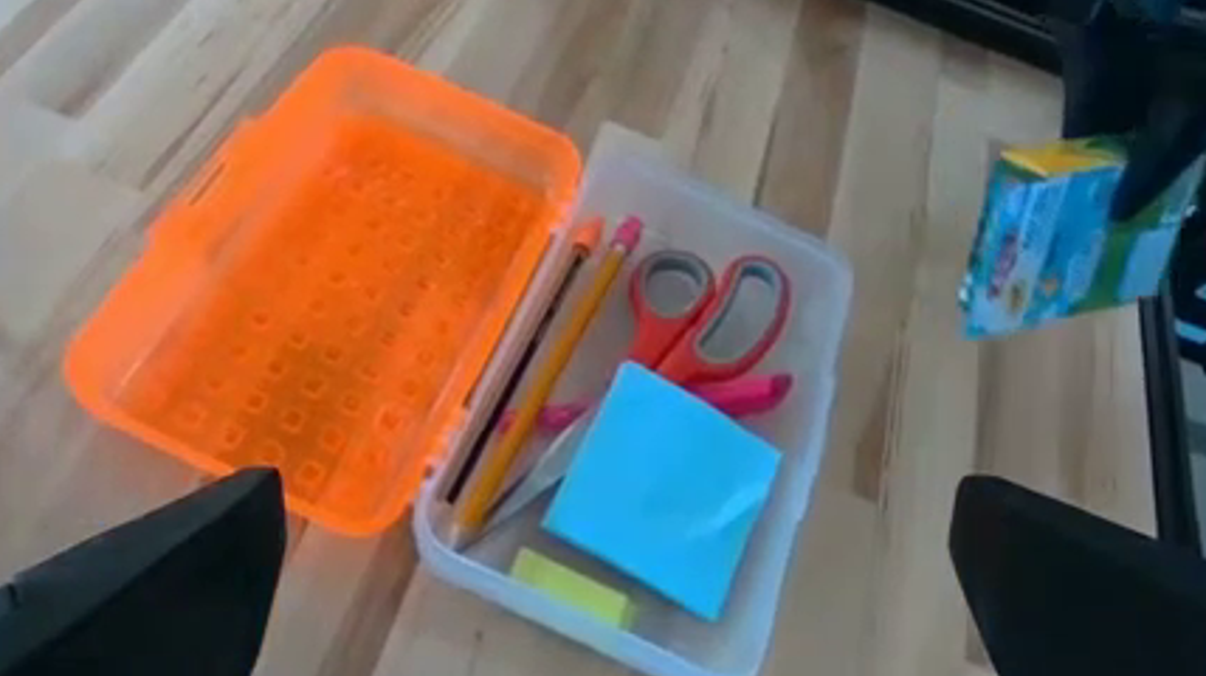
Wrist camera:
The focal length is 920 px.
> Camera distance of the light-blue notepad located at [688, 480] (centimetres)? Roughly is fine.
36 centimetres
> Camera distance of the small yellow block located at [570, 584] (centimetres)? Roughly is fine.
34 centimetres
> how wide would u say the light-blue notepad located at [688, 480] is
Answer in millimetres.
76 millimetres
